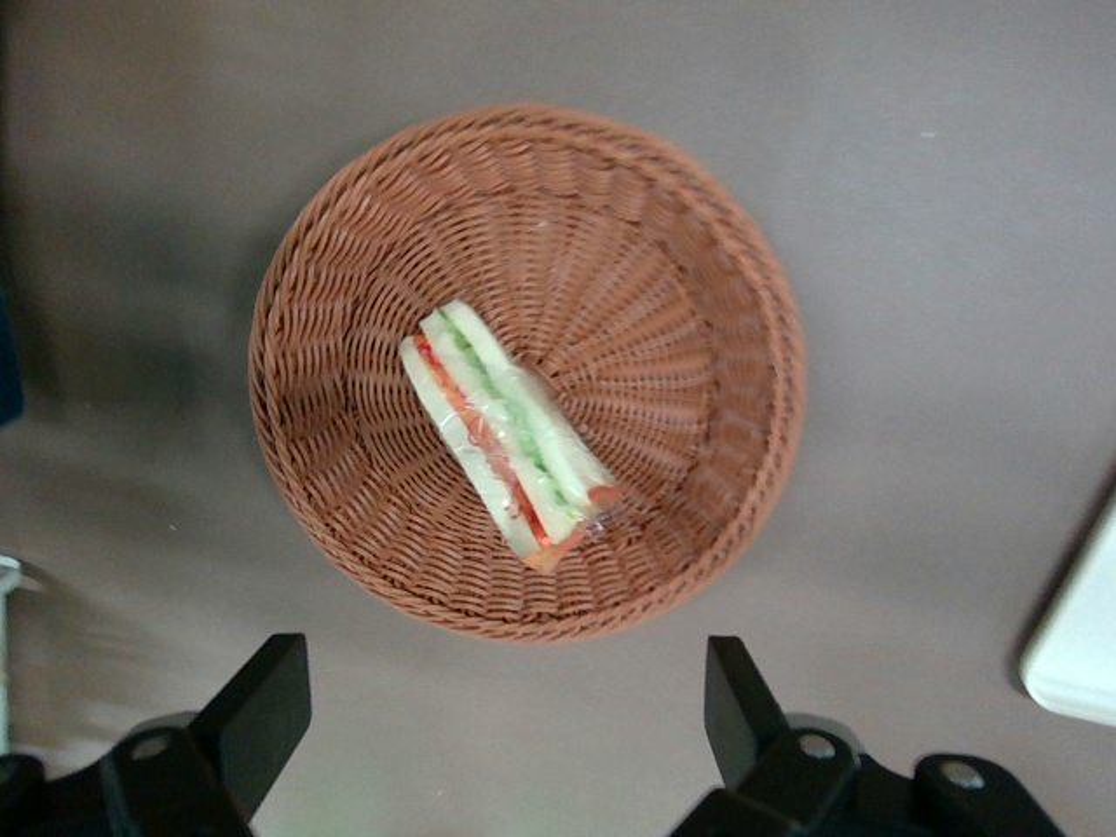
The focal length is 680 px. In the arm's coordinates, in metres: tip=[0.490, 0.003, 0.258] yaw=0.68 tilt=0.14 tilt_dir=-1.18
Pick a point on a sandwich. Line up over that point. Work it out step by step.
Sandwich: pixel (544, 489)
Where the gripper would land: (548, 437)
Offset right in the picture ≈ 0.000 m
Offset up in the picture ≈ -0.018 m
Picture right, in the arm's axes = (cos(yaw), sin(yaw)) = (cos(0.68), sin(0.68)) = (0.778, 0.629)
Picture up, in the arm's axes = (-sin(yaw), cos(yaw)) = (-0.629, 0.778)
Move = offset right × picture right + offset up × picture up = 0.000 × (0.778, 0.629) + (-0.018) × (-0.629, 0.778) = (0.011, -0.014) m
Target = tip + move = (0.490, 0.003) + (0.011, -0.014) = (0.501, -0.011) m
Distance to move = √(0.011² + (-0.014)²) = 0.018 m
Lined up before moving (within 0.02 m)? 0.018 < 0.02, so yes
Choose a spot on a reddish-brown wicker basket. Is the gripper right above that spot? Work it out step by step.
Reddish-brown wicker basket: pixel (602, 253)
Where the gripper would land: (548, 437)
Offset right in the picture ≈ 0.026 m
Offset up in the picture ≈ 0.080 m
Picture right, in the arm's axes = (cos(yaw), sin(yaw)) = (cos(0.68), sin(0.68)) = (0.778, 0.629)
Picture up, in the arm's axes = (-sin(yaw), cos(yaw)) = (-0.629, 0.778)
Move = offset right × picture right + offset up × picture up = 0.026 × (0.778, 0.629) + 0.080 × (-0.629, 0.778) = (-0.030, 0.079) m
Target = tip + move = (0.490, 0.003) + (-0.030, 0.079) = (0.460, 0.082) m
Distance to move = √((-0.030)² + 0.079²) = 0.085 m
Lined up (within 0.02 m)? 0.085 ≥ 0.02, so no
